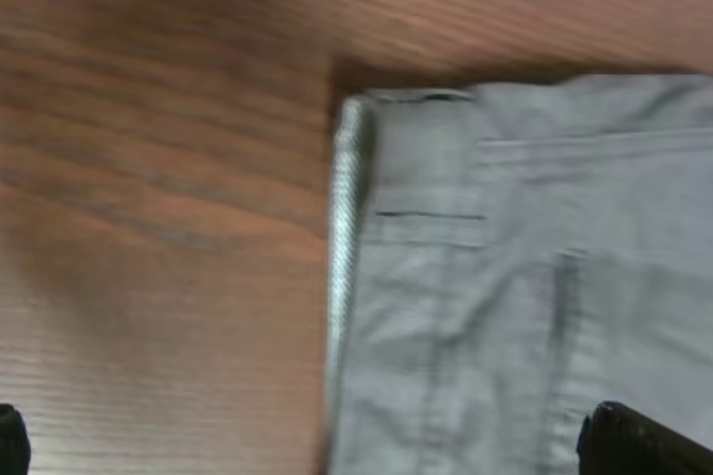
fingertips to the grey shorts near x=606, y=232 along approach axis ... 6.2 in
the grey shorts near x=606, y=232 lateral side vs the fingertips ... right
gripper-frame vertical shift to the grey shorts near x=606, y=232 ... down 1.7 in
